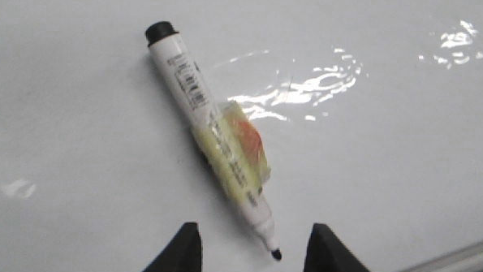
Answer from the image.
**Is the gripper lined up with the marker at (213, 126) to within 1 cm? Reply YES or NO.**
NO

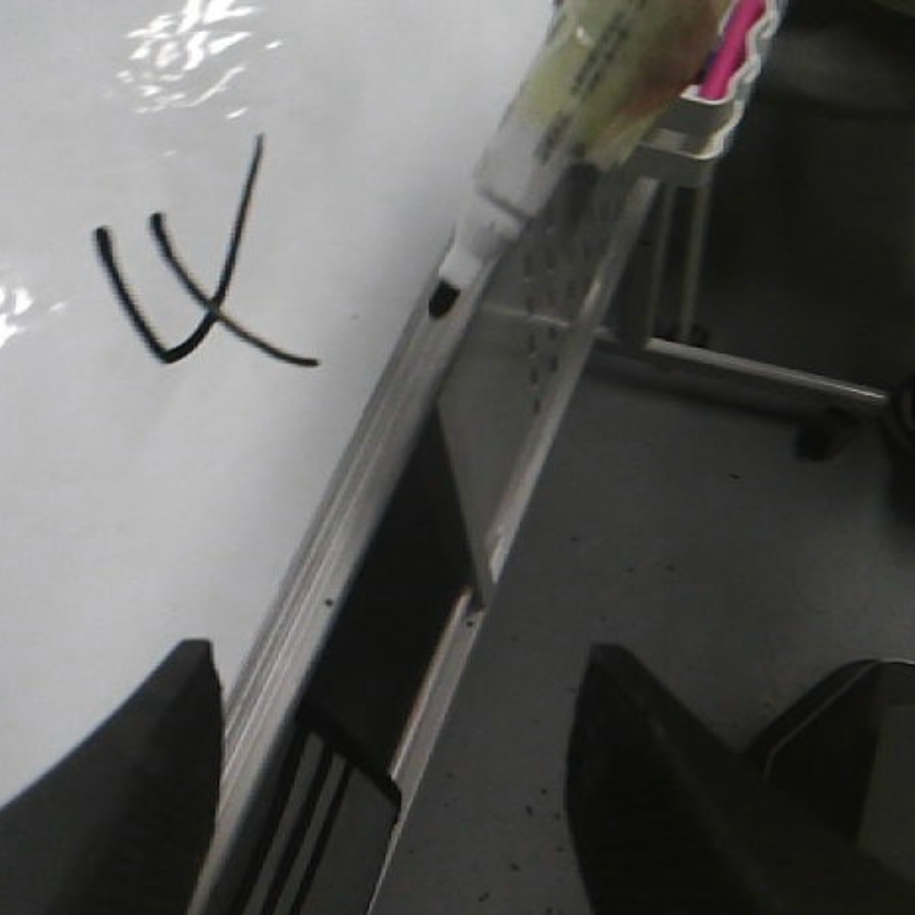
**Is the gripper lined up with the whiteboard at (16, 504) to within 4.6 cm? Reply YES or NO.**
NO

